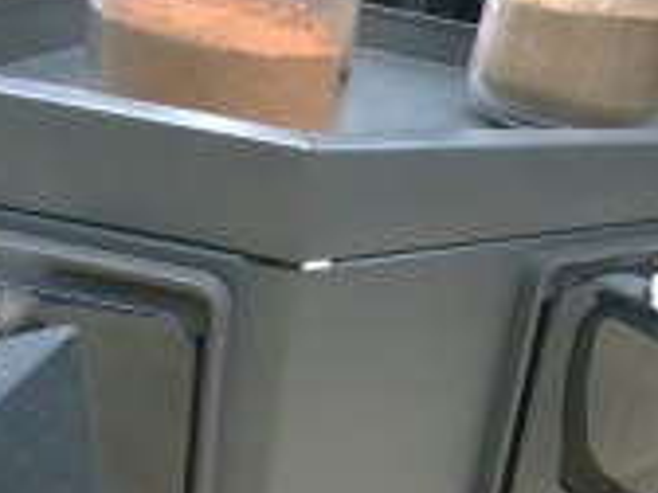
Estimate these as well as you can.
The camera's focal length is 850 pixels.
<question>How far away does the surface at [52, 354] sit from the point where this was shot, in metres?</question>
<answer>about 0.087 m</answer>
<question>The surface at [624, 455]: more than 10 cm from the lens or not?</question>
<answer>yes</answer>
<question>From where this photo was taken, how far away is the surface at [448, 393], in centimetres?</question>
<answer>about 16.7 cm</answer>
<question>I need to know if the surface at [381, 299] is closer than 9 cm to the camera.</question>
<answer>no</answer>
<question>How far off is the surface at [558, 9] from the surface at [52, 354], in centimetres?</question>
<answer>about 17.6 cm</answer>
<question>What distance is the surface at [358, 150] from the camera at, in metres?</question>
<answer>about 0.131 m</answer>
